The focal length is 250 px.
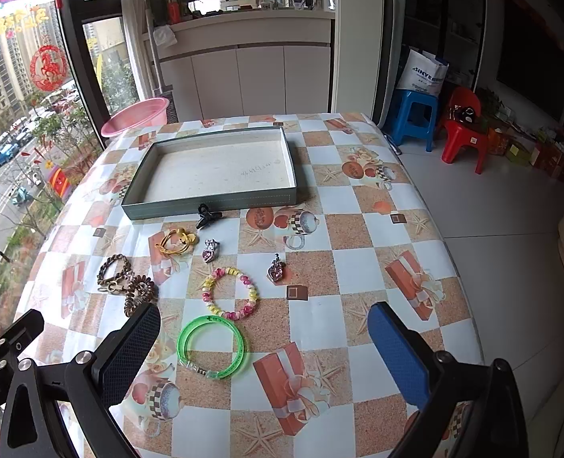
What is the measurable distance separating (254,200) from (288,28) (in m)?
1.342

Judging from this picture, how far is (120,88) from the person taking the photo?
115.7 centimetres

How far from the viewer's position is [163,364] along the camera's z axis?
0.225 metres

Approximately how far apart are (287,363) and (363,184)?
320mm

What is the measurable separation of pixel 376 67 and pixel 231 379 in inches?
62.94

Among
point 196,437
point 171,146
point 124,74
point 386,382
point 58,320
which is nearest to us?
point 196,437

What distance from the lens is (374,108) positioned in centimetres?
138.4

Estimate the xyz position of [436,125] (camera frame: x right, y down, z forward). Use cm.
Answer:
(121.9, -80.3, 152.4)

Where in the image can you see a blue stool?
[413, 116]

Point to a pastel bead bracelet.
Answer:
[230,292]

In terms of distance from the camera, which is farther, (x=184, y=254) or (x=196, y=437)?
(x=184, y=254)

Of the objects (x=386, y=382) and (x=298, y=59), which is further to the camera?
(x=298, y=59)

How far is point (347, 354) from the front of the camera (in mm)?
239

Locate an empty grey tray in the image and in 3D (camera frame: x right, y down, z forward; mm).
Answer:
[213, 205], at (-105, -37, 365)

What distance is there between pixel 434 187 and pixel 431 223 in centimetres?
123.0

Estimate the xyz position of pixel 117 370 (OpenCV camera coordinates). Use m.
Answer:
(-0.057, 0.050, 0.061)

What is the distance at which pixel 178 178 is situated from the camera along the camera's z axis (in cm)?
43.4

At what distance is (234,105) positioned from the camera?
1491 mm

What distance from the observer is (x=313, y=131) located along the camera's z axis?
0.542 m

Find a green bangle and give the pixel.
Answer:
[212,347]

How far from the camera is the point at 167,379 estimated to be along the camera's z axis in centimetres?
21.4
